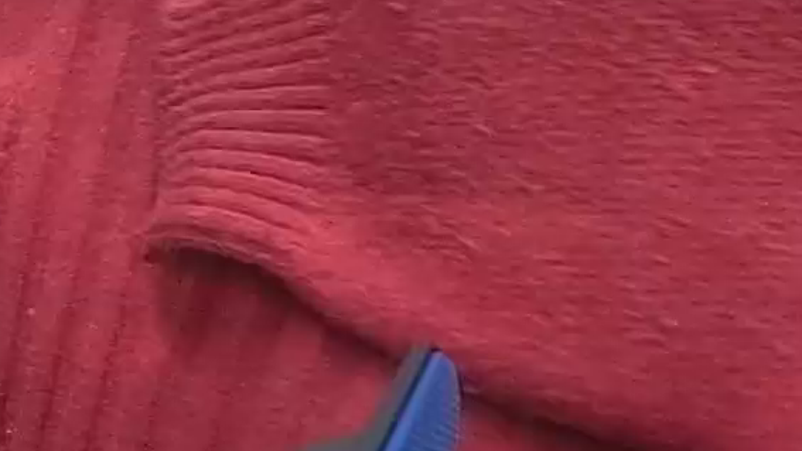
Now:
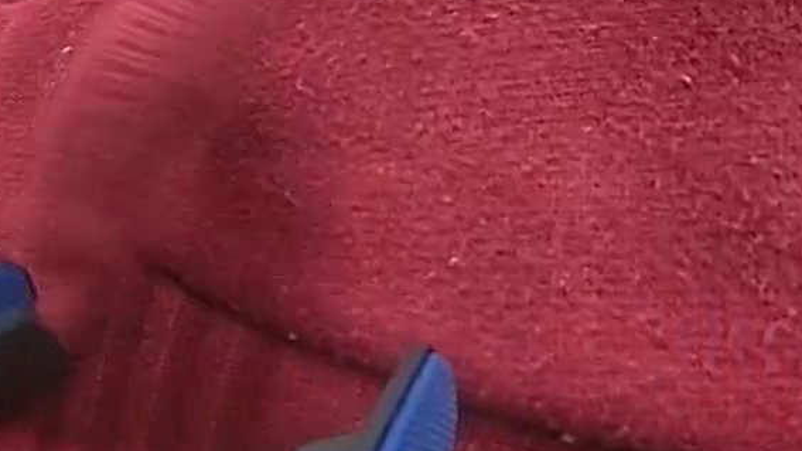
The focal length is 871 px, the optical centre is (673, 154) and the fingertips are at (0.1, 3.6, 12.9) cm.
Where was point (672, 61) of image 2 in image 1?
out of view
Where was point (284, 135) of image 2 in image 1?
[457, 175]
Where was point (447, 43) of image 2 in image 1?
[654, 94]
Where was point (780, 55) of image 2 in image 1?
out of view
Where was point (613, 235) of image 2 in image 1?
out of view
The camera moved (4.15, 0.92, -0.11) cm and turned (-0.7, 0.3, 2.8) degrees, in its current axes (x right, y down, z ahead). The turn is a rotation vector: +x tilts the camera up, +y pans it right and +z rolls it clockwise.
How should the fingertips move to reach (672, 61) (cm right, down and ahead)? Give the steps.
Same point in image 1: out of view, so can't triangulate
Depth by eye ≈ 16.2 cm
Right of the camera = (x - centre x) * depth / focal length = (672 - 673) * 16.2 / 871 = 0.0 cm
Down from the camera = (y - centre y) * depth / focal length = (61 - 154) * 16.2 / 871 = -1.7 cm
From the fingertips = (right, down, depth) - fingertips = (0.0, -1.7, 16.2) - (0.1, 3.6, 12.9) = (-0.1, -5.3, 3.3) cm
If I closed now, would that point be between the fingertips? no
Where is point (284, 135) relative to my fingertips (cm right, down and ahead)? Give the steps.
Same point in image 1: (457, 175)
Lens distortion: too large to triangulate
Depth by eye ≈ 18.4 cm
Right of the camera ≈ -8.9 cm
Down from the camera ≈ -0.4 cm
From the fingertips = (right, down, depth) - fingertips = (-8.9, -0.4, 18.4) - (0.1, 3.6, 12.9) = (-9.0, -4.0, 5.5) cm
If I closed now, would that point be between the fingertips? no
